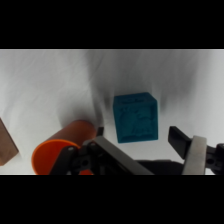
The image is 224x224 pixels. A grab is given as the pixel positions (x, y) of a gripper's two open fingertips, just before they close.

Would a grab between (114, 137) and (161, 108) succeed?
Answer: Yes

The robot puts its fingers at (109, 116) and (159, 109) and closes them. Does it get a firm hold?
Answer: Yes

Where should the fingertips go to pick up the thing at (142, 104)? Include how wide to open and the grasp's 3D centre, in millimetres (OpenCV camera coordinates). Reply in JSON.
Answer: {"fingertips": [[108, 117], [160, 111]], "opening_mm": 76, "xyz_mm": [32, 2, 180]}

